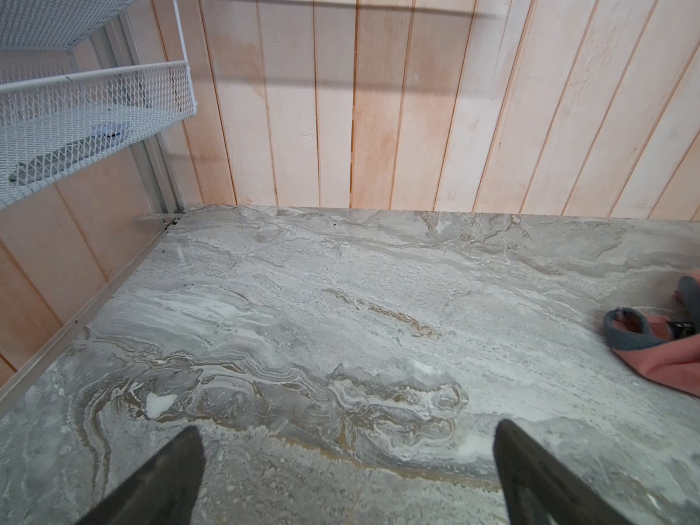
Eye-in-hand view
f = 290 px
What is the distance between pixel x=245, y=417 and pixel x=688, y=282, measured point to point? [cm]
41.5 cm
Please report the distance between the lens and pixel x=245, y=417. [cm]
20.4 cm
Depth to pixel x=309, y=421, please. [cm]
20.2 cm
